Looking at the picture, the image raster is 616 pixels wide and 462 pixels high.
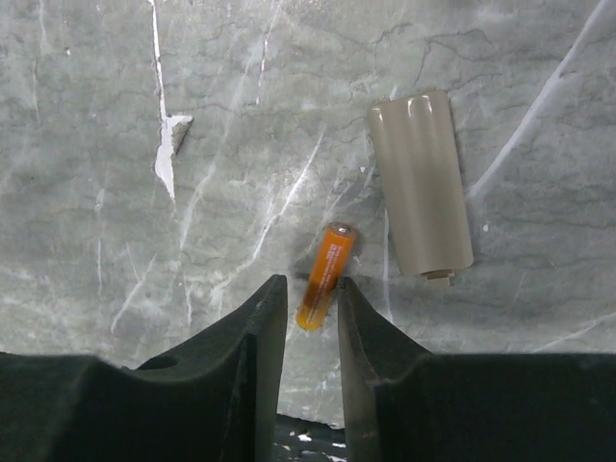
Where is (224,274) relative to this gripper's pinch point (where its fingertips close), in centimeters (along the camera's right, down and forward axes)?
(-3.4, -0.1, 1.9)

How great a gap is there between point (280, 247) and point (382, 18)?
0.083 metres

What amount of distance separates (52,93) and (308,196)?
0.325 feet

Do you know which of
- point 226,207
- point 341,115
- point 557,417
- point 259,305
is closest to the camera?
point 557,417

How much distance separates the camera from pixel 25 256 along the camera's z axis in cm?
19.1

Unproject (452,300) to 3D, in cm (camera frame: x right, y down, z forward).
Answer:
(5.2, 2.5, 14.9)

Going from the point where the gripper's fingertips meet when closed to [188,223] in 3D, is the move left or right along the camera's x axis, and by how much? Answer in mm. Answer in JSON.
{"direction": "left", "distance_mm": 47}

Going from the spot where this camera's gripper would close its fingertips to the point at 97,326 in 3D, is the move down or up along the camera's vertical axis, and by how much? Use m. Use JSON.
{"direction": "down", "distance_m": 0.027}

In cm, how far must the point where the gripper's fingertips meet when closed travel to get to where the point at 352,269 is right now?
1.7

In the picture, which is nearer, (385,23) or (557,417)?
(557,417)

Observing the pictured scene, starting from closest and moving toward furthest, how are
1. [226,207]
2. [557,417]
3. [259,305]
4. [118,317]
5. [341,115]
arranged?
[557,417] < [259,305] < [341,115] < [226,207] < [118,317]

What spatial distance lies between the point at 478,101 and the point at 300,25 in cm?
5.7

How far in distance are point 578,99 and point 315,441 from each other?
176 millimetres

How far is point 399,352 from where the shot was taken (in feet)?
0.256

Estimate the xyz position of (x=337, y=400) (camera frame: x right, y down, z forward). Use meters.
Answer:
(0.013, 0.075, 0.184)

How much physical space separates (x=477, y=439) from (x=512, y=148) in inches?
4.43

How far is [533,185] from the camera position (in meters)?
0.125

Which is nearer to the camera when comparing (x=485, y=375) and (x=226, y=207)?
(x=485, y=375)

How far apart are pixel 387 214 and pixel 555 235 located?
0.054 meters

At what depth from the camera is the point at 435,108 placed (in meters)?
0.119

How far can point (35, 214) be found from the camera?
17.8 centimetres

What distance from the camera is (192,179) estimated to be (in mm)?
153

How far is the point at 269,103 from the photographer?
0.134m

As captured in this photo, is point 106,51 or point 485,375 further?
point 106,51

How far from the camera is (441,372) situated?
3.2cm

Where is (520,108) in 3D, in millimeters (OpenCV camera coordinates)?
(61, -35, 117)

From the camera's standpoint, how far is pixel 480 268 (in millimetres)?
141
